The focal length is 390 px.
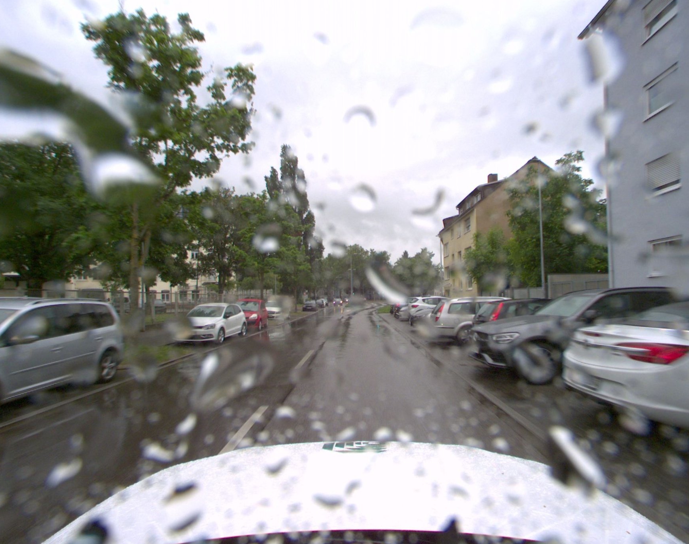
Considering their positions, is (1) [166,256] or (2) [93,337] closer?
(2) [93,337]

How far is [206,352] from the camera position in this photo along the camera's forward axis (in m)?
13.2

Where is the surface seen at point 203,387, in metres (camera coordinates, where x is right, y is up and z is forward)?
(-4.77, -3.87, 12.90)

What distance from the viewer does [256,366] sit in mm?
8707

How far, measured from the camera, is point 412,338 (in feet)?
45.1

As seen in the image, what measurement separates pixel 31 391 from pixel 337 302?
228ft

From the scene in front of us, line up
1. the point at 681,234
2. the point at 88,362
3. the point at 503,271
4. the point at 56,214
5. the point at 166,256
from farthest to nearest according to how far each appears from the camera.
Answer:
the point at 166,256 → the point at 503,271 → the point at 56,214 → the point at 681,234 → the point at 88,362

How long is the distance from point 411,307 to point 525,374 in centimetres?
1517

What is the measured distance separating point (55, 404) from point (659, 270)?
1727cm

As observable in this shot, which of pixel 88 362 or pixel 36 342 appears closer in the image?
pixel 36 342

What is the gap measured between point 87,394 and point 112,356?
42.5 inches

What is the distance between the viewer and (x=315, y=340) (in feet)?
45.1

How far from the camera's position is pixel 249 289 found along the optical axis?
52.1 meters

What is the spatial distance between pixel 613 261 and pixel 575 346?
13.7 meters

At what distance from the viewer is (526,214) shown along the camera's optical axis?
22314 millimetres

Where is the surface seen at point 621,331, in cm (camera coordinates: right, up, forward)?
(292, -63, 401)

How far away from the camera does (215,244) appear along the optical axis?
3591 centimetres

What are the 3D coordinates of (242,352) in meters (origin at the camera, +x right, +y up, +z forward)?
(-4.25, -3.30, 15.85)

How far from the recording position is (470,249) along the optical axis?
3015 cm

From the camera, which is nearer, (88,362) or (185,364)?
(88,362)

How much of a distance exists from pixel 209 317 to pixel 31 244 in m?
10.3

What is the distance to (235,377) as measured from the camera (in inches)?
292

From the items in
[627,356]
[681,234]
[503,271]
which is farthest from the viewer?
[503,271]
